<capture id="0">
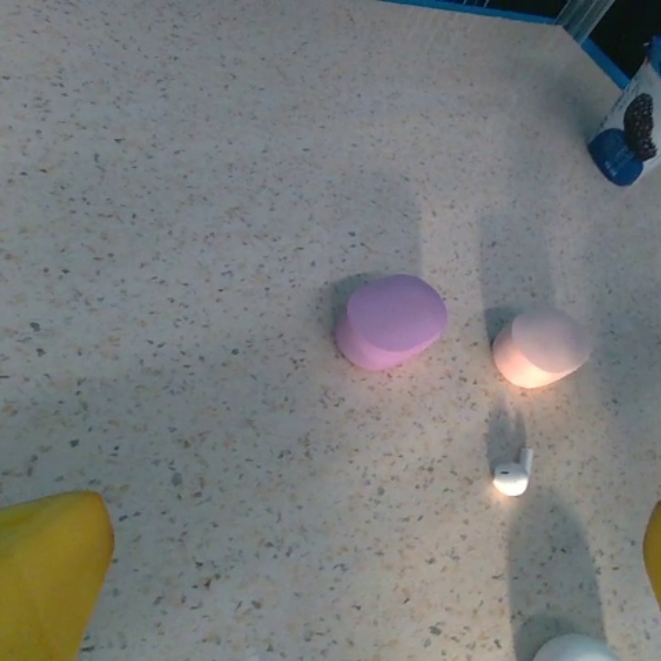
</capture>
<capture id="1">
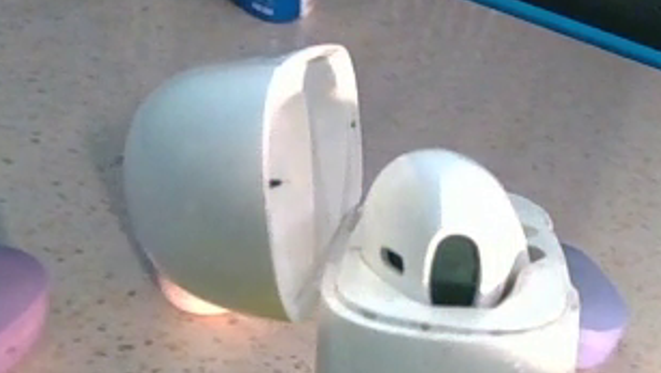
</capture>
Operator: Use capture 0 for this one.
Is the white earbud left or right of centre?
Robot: right
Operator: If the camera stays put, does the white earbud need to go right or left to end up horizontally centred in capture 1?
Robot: left
